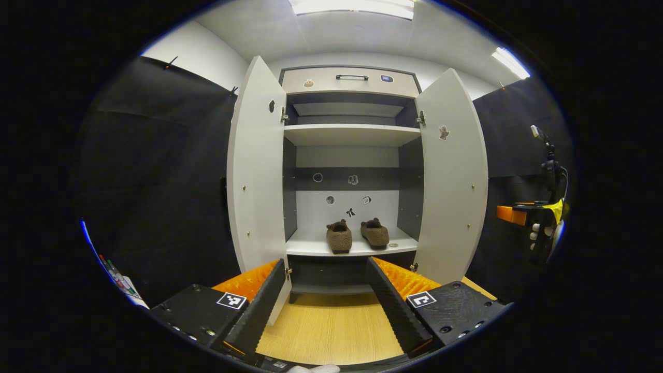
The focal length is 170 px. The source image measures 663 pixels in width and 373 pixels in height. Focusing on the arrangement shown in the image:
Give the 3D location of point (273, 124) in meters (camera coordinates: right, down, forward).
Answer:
(-0.152, -0.194, 0.388)

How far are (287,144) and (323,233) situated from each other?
43.6cm

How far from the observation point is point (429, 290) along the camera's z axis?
0.221 ft

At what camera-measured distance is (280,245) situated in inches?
17.53

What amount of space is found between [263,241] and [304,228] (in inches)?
16.55

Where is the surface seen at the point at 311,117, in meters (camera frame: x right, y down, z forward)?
(-0.095, -0.393, 0.728)

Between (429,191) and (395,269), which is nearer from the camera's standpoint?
(395,269)

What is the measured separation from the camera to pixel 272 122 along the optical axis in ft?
1.25

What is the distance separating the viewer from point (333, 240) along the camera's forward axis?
492 mm

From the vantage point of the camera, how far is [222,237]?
91.0 cm

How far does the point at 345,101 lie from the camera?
550 millimetres

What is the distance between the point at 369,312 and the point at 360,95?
910 mm

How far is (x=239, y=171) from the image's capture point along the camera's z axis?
0.819ft

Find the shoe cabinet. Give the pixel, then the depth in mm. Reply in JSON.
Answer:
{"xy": [351, 171], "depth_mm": 744}

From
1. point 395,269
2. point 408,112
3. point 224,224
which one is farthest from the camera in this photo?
point 224,224

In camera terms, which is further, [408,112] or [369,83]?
[408,112]

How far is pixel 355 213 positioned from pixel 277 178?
1.431 feet

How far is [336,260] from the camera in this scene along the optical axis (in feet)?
2.35
